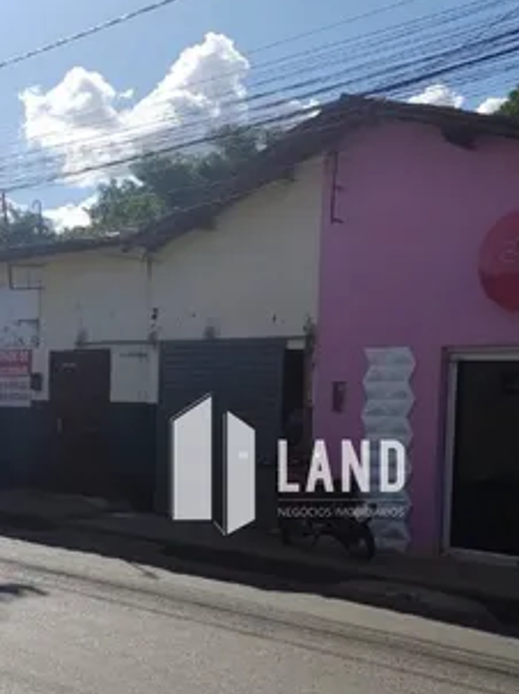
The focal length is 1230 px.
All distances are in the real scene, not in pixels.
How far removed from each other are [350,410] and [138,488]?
4.37 metres

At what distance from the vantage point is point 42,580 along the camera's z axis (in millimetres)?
11172

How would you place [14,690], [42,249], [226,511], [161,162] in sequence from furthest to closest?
1. [161,162]
2. [42,249]
3. [226,511]
4. [14,690]

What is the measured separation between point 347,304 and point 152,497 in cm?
458

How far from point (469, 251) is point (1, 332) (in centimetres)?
983

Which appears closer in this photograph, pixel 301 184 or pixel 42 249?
pixel 301 184

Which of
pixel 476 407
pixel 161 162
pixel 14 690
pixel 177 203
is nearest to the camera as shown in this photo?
pixel 14 690

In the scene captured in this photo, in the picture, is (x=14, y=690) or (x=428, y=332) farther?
(x=428, y=332)

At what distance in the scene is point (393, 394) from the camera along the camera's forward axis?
14028 mm

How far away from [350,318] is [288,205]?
192 centimetres

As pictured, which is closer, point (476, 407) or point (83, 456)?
point (476, 407)

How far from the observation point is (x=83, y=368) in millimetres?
18895

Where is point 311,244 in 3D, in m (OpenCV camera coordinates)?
(0.64, -1.25, 15.28)

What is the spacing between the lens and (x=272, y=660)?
8057 millimetres

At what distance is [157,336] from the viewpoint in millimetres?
17513

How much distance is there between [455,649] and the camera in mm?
8837

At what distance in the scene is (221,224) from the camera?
54.4ft

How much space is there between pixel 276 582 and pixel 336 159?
5393mm

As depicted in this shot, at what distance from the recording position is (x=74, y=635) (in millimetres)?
8542

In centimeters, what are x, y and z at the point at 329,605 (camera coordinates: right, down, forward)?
(62, 228, 1068)

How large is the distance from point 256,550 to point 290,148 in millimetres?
4929

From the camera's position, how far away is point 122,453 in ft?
58.9

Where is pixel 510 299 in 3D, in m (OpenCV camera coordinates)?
(2.58, -0.48, 12.67)
